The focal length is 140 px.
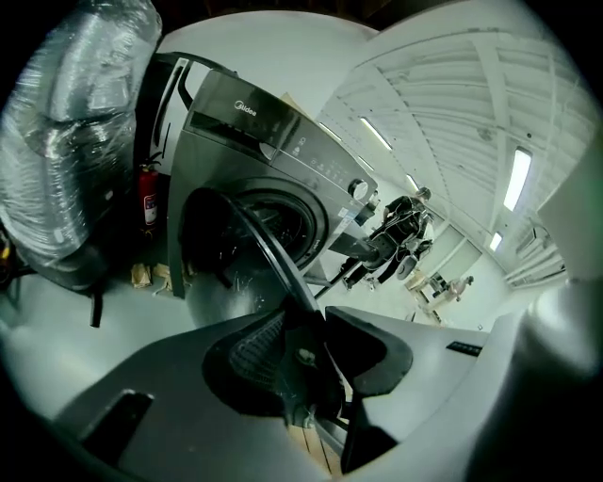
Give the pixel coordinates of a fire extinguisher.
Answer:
(148, 199)

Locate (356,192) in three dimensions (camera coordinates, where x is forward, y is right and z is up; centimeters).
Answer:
(41.6, 16.8, 14.8)

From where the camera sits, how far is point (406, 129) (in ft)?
7.032

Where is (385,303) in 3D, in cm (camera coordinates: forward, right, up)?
(222.1, 149.3, -114.9)

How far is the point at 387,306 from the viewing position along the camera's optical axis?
218.5cm

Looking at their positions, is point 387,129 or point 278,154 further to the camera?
point 387,129

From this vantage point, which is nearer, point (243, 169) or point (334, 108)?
point (243, 169)

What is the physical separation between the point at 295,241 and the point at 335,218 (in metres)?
0.188

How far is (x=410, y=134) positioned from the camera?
219.0 cm

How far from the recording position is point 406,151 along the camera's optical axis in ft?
9.463

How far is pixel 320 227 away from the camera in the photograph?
498 millimetres

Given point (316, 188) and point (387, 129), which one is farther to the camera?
point (387, 129)

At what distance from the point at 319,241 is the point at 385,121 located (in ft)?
12.209

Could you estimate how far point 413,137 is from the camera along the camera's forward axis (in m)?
2.233

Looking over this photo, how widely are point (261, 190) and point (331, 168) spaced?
18.7 centimetres

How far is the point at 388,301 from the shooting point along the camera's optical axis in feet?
7.645

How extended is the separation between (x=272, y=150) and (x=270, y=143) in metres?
0.015

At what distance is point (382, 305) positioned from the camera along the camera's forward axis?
2.111m
